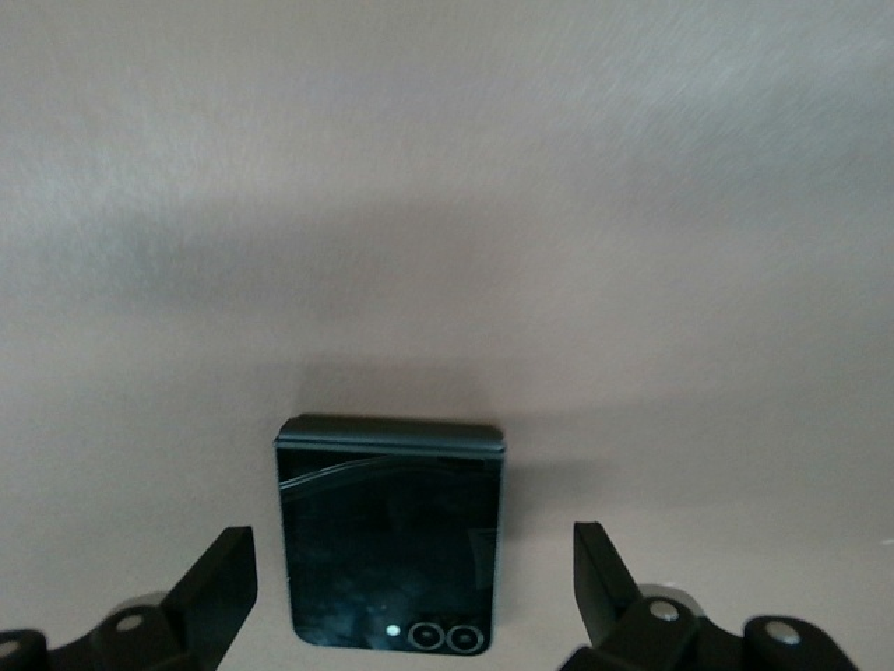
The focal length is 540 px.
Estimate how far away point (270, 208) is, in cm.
15.8
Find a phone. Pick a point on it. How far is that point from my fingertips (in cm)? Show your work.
Where the fingertips would meet: pixel (414, 534), depth ≈ 16.4 cm
Phone: pixel (389, 502), depth ≈ 16.7 cm
Ahead = object depth - fingertip depth = 16.7 - 16.4 = 0.3 cm
Right of the fingertips ≈ -0.8 cm
Down from the fingertips ≈ -0.9 cm
Total distance = √(ahead² + right² + down²) = √(0.3² + (-0.8)² + (-0.9)²) = 1.2 cm
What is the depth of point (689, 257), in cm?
15.5
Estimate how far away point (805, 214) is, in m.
0.150
